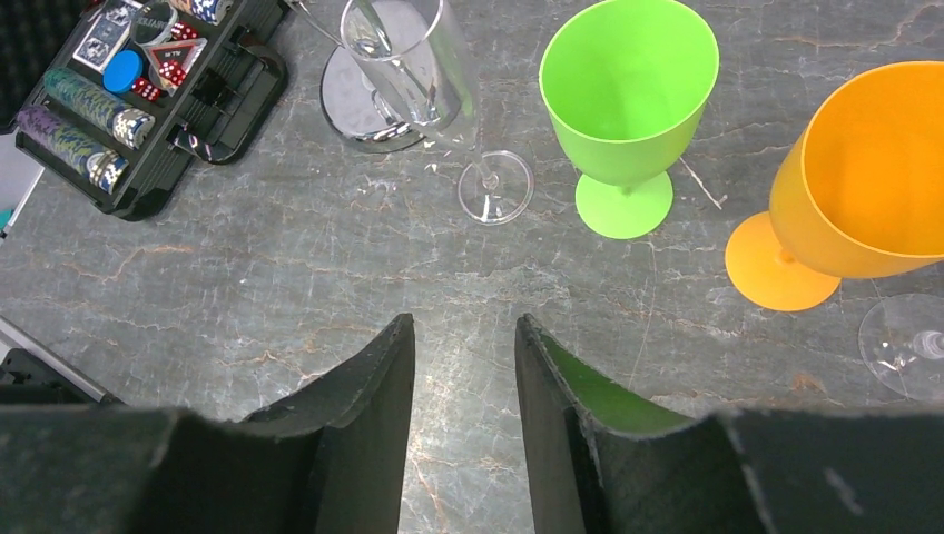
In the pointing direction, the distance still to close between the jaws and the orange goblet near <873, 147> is 11 centimetres.
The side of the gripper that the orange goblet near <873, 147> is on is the right.
